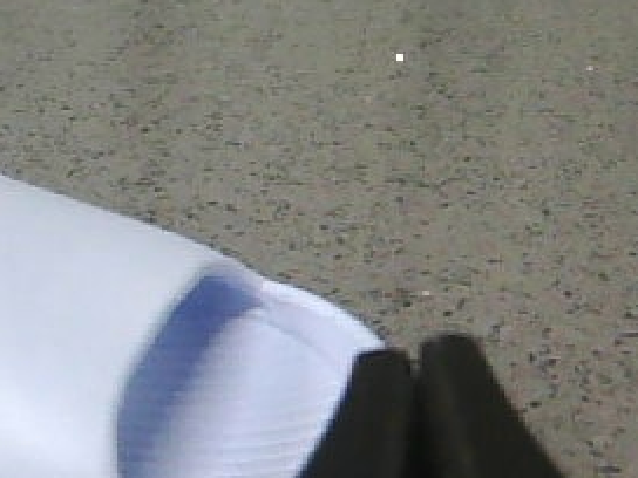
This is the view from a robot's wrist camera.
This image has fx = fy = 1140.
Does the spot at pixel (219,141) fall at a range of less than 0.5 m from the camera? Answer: yes
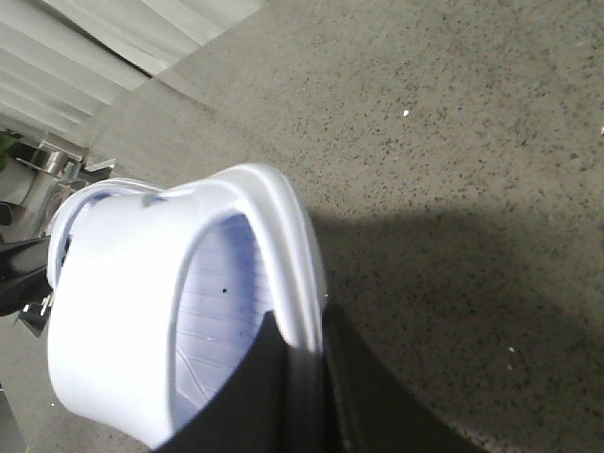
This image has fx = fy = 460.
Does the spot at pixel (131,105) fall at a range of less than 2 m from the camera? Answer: yes
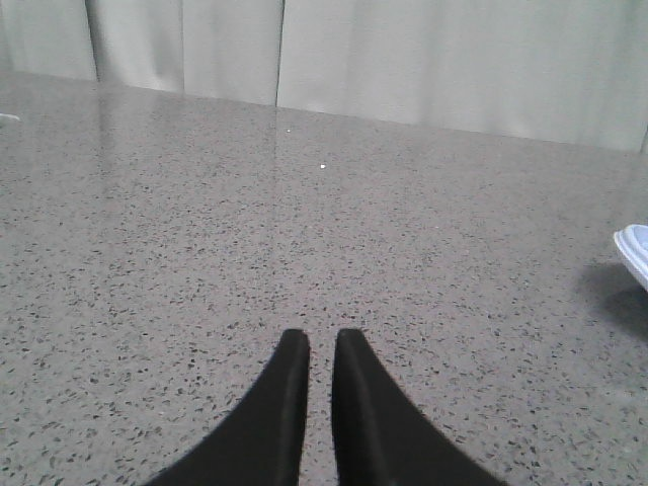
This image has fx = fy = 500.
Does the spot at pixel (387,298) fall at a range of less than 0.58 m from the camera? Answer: yes
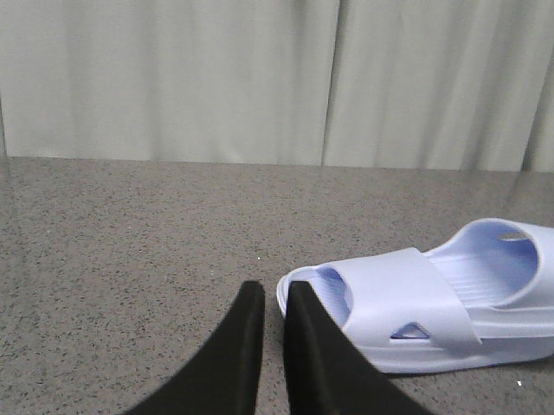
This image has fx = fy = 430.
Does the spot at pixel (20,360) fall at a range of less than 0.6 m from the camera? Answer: yes
